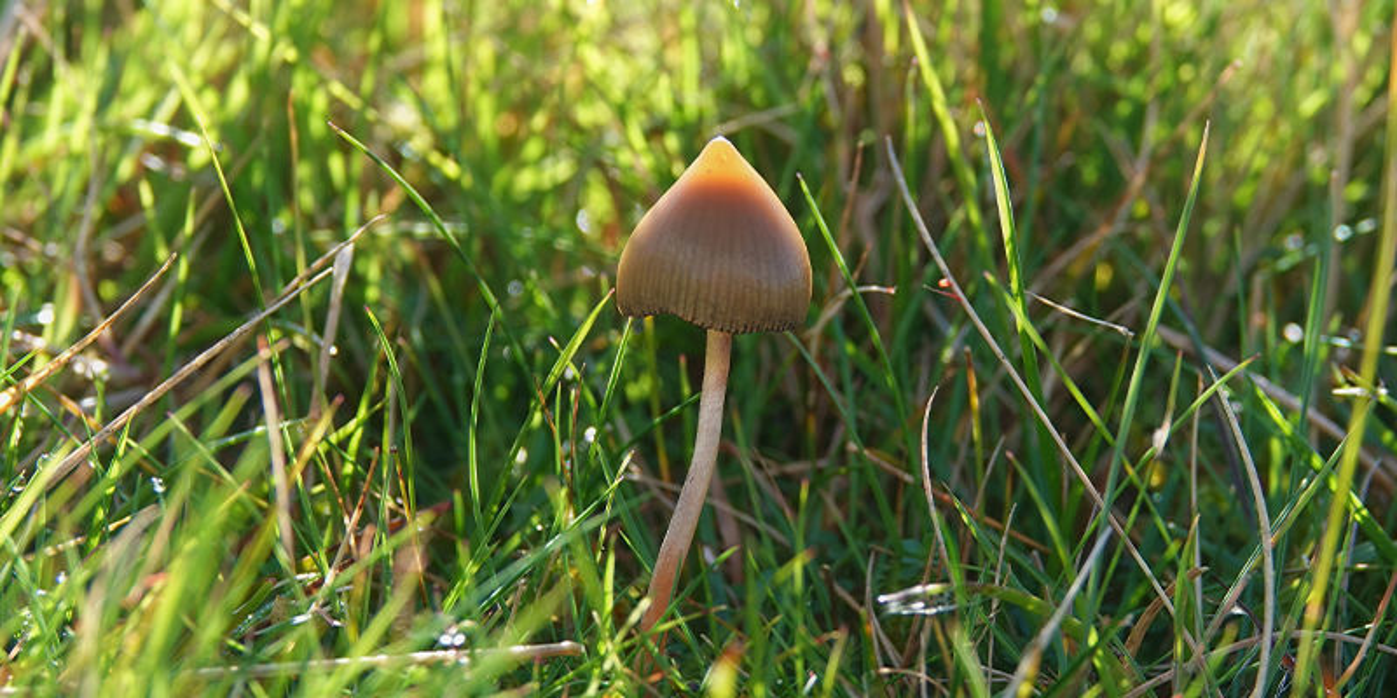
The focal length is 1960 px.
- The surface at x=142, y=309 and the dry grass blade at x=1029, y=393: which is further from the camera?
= surface at x=142, y=309
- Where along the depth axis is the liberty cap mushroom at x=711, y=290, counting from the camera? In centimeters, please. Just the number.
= 14.3
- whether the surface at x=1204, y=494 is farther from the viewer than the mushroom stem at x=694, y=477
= yes
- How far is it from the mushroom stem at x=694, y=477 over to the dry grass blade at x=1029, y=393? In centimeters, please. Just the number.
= 2.7
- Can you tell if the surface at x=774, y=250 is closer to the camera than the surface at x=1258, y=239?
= yes
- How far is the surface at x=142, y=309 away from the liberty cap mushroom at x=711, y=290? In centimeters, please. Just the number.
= 8.0
